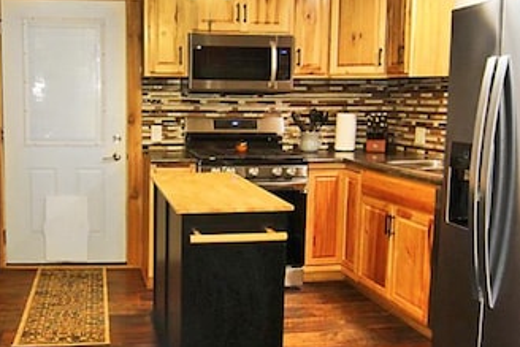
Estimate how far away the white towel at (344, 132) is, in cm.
450.4
